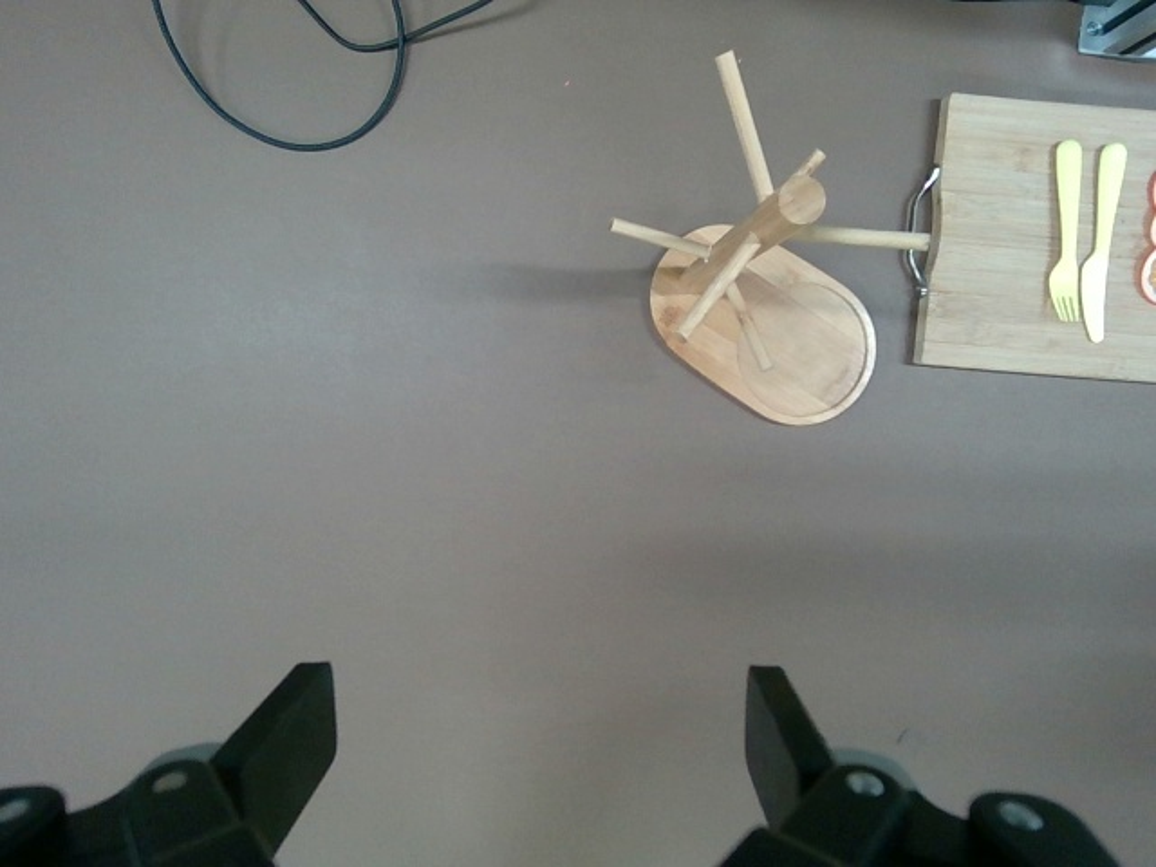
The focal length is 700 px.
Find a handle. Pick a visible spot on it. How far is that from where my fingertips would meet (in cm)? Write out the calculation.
Where the fingertips would meet: pixel (539, 706), depth: about 16.4 cm
Handle: pixel (1070, 154), depth: about 61.6 cm
Forward = object depth - fingertip depth = 61.6 - 16.4 = 45.2 cm
Right of the fingertips: about 44.2 cm
Down from the fingertips: about -31.7 cm
Distance = sqrt(forward^2 + right^2 + down^2) = sqrt(45.2^2 + 44.2^2 + (-31.7)^2) = 70.7 cm
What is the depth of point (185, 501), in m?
0.64
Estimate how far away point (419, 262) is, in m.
0.63
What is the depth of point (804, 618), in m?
0.67
